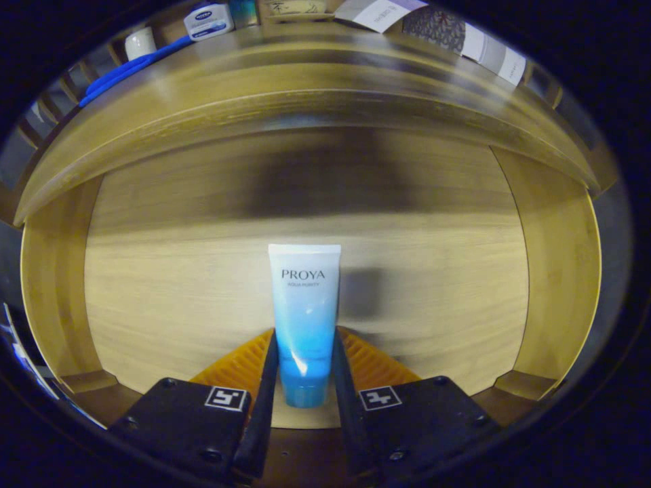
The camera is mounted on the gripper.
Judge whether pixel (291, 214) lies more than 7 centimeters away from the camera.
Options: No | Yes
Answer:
Yes
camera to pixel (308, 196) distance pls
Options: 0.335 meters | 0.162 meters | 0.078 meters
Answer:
0.162 meters
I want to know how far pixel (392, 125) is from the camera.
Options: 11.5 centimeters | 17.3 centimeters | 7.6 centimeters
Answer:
17.3 centimeters
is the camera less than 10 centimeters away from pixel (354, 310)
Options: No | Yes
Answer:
No
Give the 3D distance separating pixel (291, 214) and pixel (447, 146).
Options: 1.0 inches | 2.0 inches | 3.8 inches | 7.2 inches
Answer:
7.2 inches
